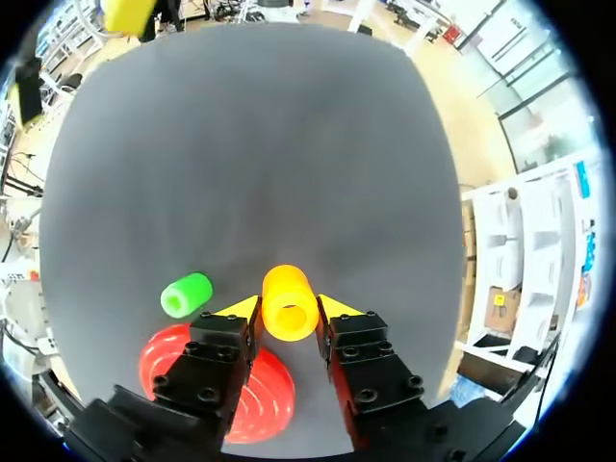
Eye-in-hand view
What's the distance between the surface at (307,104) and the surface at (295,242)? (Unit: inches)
Around 5.8 inches, point to point.
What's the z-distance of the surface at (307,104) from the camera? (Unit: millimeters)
Approximately 194 millimeters.
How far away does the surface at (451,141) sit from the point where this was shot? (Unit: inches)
About 44.9 inches.
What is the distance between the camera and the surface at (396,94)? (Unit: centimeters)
Close to 21.3 centimeters.
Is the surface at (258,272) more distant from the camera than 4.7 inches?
yes
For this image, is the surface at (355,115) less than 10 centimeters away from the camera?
no
